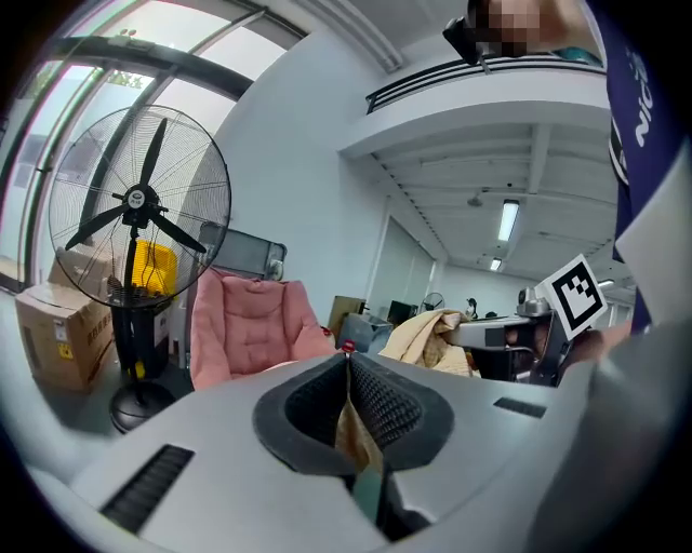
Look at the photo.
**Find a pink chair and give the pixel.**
[252, 329]

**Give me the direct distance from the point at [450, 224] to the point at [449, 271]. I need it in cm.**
214

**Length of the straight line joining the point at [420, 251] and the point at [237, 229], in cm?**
429

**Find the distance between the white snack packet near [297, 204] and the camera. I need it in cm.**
White snack packet not found

